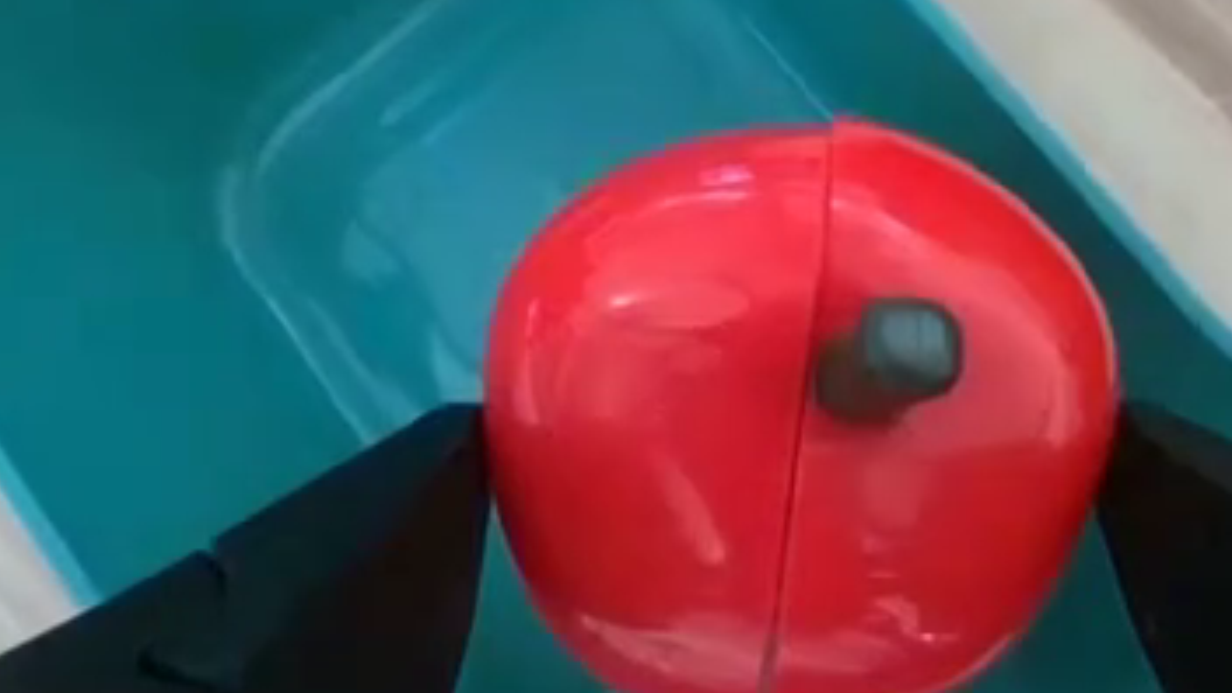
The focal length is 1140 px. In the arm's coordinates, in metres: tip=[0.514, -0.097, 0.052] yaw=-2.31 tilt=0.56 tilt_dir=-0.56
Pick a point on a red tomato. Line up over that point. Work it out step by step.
Red tomato: pixel (799, 467)
Going straight down, the gripper lands at: (806, 463)
Error right in the image ≈ 0.001 m
Error up in the image ≈ -0.001 m
Image right, in the arm's axes = (cos(yaw), sin(yaw)) = (cos(-2.31), sin(-2.31)) = (-0.674, -0.739)
Image up, in the arm's axes = (-sin(yaw), cos(yaw)) = (0.739, -0.674)
Move = error right × image right + error up × image up = 0.001 × (-0.674, -0.739) + (-0.001) × (0.739, -0.674) = (-0.001, 0.000) m
New position = tip + move = (0.514, -0.097) + (-0.001, 0.000) = (0.513, -0.097) m
Length of the move = √((-0.001)² + 0.000²) = 0.001 m
Already lined up (within 0.02 m)? 0.001 < 0.02, so yes
